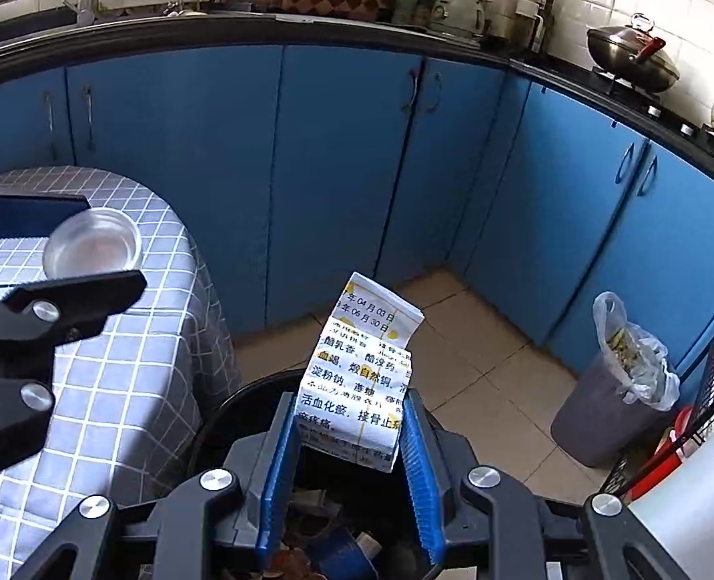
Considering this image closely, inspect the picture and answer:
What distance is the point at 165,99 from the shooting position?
0.559 m

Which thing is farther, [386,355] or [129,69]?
[129,69]

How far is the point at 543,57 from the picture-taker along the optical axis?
52.33 inches

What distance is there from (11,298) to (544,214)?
120.3 centimetres

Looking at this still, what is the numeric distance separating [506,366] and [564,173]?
0.590 m

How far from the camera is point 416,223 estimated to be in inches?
46.86

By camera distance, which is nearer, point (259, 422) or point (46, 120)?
point (259, 422)

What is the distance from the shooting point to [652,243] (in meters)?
0.842

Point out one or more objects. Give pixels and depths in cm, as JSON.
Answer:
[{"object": "printed box", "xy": [360, 372], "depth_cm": 12.1}, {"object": "black bin", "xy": [243, 412], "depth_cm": 34.5}]

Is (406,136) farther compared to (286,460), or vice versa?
(406,136)

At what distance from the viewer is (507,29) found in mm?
1224

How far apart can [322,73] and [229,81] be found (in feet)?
0.622

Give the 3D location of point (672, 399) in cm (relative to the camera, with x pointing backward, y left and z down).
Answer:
(-72.3, -74.0, 25.0)

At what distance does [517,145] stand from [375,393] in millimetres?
1166

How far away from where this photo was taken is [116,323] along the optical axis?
27.7cm

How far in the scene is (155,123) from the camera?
1.884 feet

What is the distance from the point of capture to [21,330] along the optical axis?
0.074 meters

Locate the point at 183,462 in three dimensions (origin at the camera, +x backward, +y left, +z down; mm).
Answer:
(-284, 138, 136)
